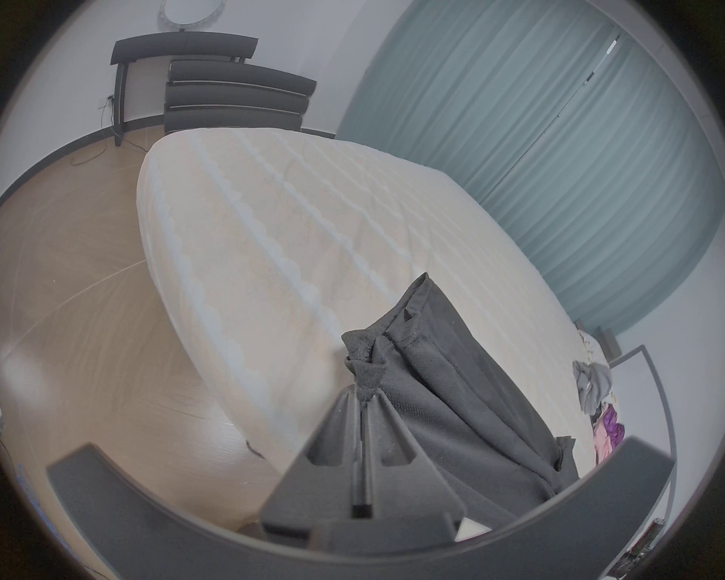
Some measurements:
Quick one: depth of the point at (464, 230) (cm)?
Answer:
It's 49.5 centimeters away.
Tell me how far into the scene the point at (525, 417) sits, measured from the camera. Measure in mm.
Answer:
About 182 millimeters.
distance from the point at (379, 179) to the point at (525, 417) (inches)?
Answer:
Best guess: 19.7 inches.
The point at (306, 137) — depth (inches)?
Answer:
About 14.8 inches.
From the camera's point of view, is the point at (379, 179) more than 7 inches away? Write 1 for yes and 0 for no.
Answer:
1
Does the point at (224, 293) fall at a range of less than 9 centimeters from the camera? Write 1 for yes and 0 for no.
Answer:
0
